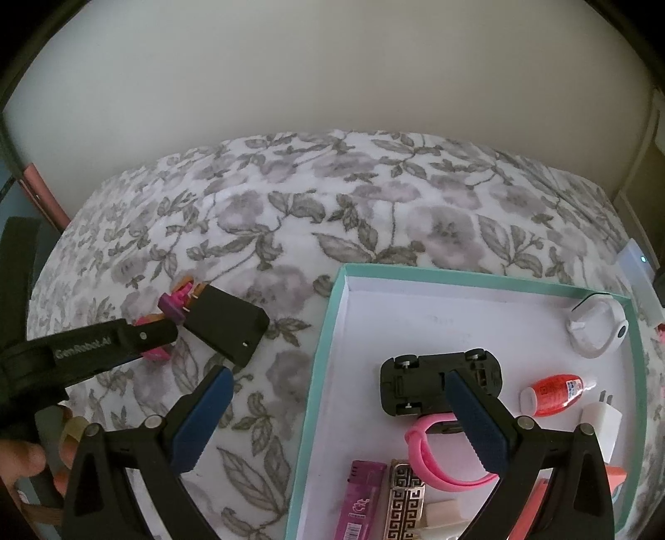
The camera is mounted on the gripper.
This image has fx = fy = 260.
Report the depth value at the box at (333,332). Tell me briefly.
That's 15.8 centimeters.

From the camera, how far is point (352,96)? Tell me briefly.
Close to 30.7 centimeters.

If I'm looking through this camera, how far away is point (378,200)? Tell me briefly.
About 22.4 centimeters from the camera.

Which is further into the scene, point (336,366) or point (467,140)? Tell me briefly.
Point (467,140) is further.

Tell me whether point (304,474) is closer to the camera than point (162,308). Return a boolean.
True

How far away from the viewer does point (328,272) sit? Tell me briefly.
Somewhere near 20.3 centimeters.

